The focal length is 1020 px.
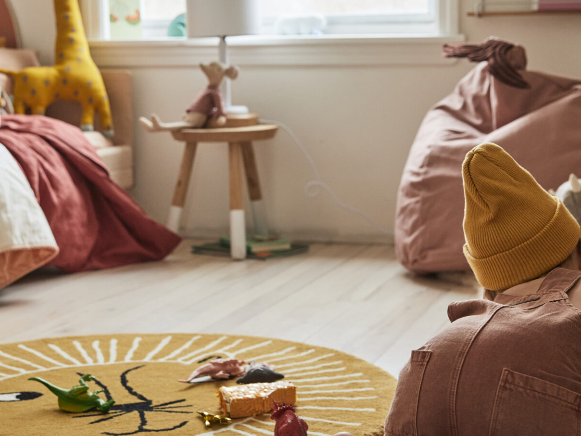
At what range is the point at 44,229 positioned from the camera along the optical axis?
285cm

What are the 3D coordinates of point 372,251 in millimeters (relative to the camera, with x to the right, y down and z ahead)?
(287, 119, 3565)

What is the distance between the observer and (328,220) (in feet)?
12.4

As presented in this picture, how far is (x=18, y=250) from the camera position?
2.77 m

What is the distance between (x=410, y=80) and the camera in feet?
11.8

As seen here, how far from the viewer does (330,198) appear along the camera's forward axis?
3.78 meters

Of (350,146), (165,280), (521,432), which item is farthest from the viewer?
(350,146)

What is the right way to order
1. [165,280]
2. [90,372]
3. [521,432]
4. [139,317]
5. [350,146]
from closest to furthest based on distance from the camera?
[521,432], [90,372], [139,317], [165,280], [350,146]

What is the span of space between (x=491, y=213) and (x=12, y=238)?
1.75 m

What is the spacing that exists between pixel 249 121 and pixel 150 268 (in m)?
0.63

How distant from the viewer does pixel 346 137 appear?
3717 mm

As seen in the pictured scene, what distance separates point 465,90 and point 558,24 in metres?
0.41

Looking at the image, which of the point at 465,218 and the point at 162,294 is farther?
the point at 162,294

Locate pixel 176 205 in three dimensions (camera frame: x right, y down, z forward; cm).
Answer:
(-40, -4, 358)

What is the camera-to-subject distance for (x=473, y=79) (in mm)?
3295

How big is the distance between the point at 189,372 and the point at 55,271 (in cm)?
134

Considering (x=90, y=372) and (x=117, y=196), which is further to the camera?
(x=117, y=196)

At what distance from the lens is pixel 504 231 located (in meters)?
1.31

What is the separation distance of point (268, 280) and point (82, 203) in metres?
0.68

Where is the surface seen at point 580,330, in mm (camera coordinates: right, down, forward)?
(346, 135, 1220)

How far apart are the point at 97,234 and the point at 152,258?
0.66 ft

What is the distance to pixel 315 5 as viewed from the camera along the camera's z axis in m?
3.88

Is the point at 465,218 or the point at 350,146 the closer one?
the point at 465,218
